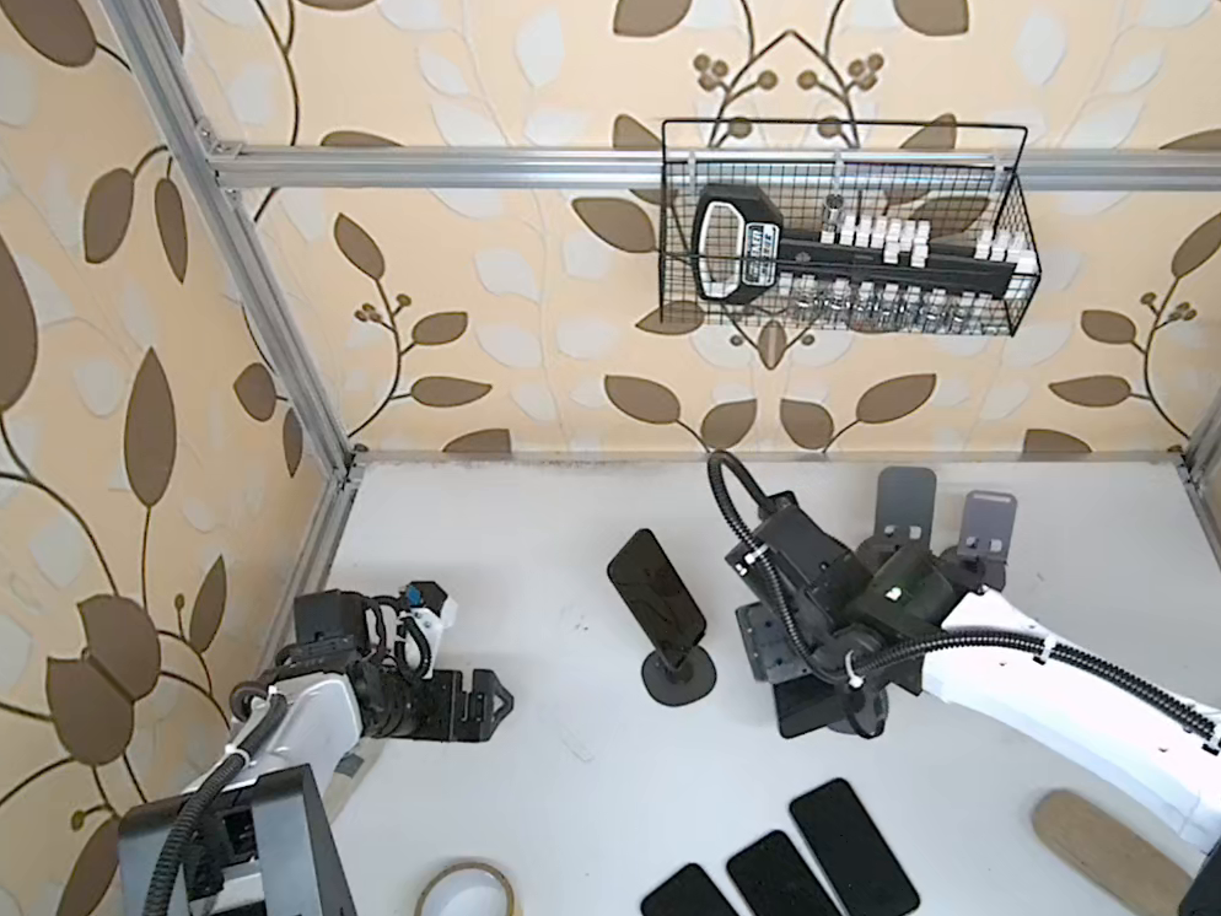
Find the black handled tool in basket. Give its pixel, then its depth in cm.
(743, 248), 85.6 cm
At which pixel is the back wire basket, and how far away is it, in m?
(915, 227), 0.825 m
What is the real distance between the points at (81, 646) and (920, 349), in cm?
94.2
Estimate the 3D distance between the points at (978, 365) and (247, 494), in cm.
90.0
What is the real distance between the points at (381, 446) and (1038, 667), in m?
1.013
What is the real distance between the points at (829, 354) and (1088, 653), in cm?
70.0
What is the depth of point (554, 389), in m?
1.184
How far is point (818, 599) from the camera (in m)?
0.602
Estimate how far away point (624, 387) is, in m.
1.179
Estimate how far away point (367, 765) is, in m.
0.943
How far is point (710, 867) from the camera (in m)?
0.879
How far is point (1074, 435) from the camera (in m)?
1.241
